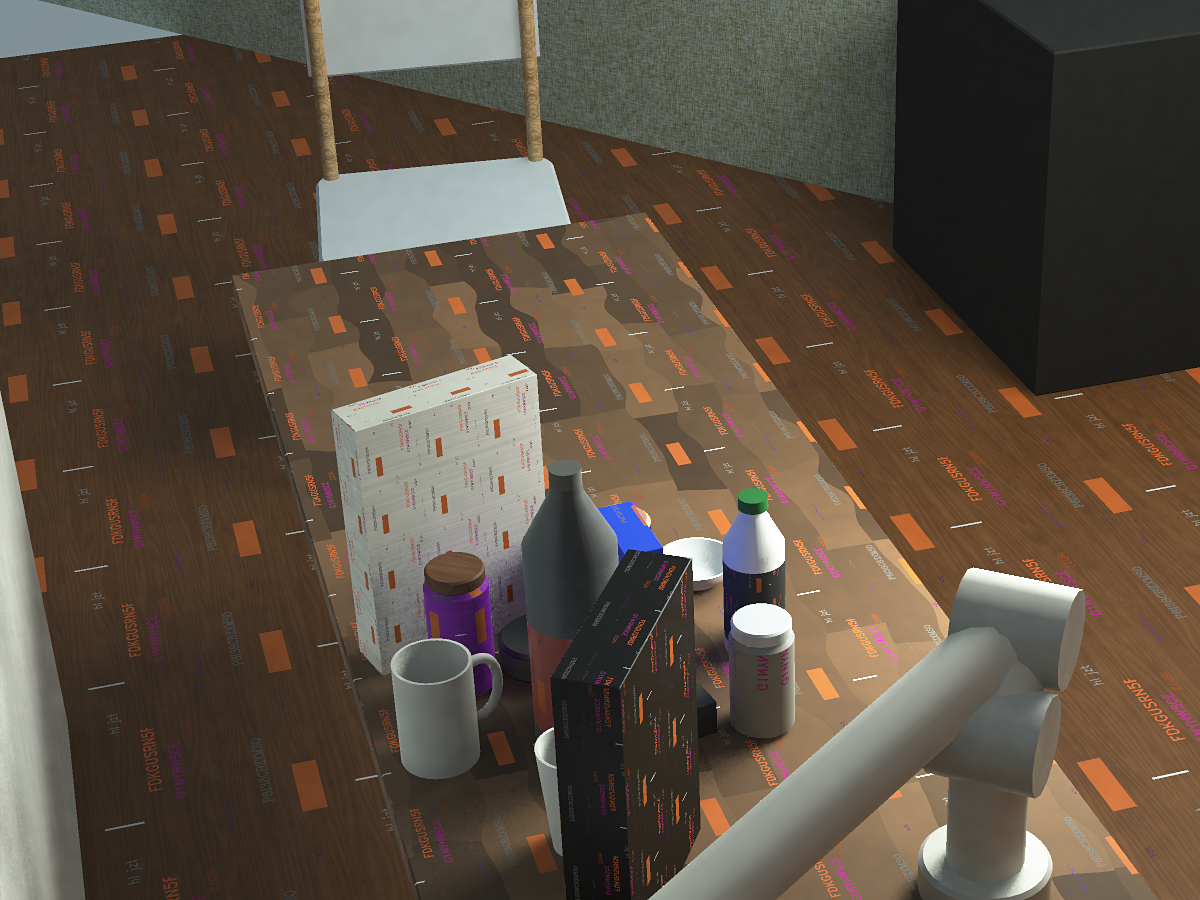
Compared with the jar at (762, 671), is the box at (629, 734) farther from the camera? No
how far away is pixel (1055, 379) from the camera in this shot 13.7 feet
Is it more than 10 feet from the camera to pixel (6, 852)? No
